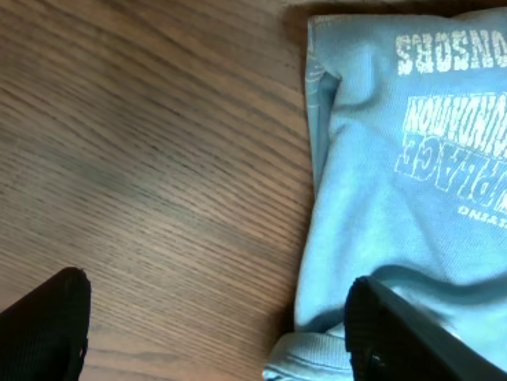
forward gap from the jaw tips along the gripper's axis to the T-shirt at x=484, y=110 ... 6 centimeters
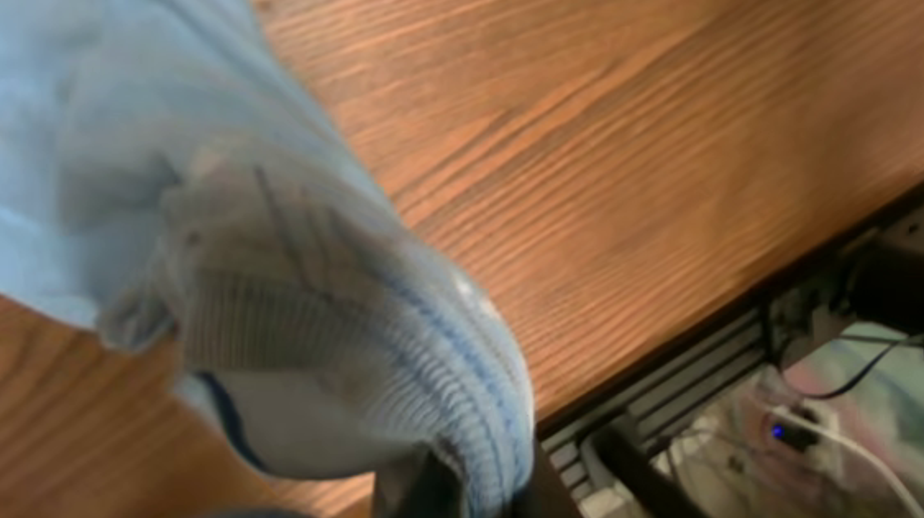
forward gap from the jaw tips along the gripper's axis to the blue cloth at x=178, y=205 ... 14 centimeters
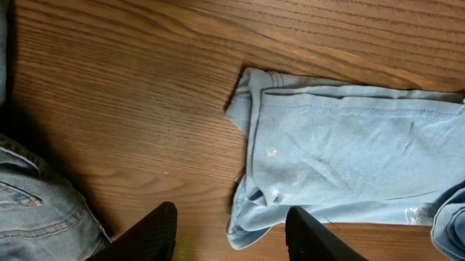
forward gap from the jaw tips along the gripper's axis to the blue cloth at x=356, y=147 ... 12 centimeters
